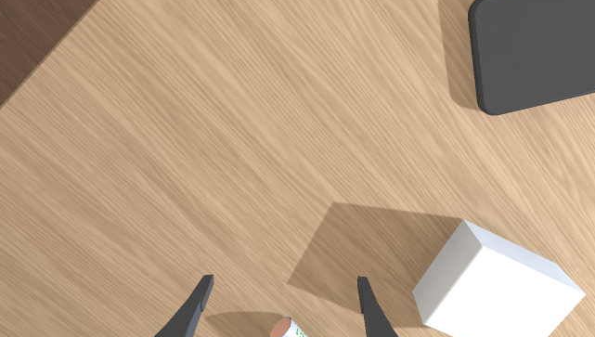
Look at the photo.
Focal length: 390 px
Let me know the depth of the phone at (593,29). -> 21.4cm.
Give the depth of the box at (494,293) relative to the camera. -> The camera is 24.7cm from the box at (494,293).
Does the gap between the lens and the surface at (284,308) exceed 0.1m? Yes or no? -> yes
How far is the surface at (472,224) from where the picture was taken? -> Around 26.8cm.
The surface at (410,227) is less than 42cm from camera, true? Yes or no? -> yes
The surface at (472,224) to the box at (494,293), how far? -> Estimated: 4.7cm.
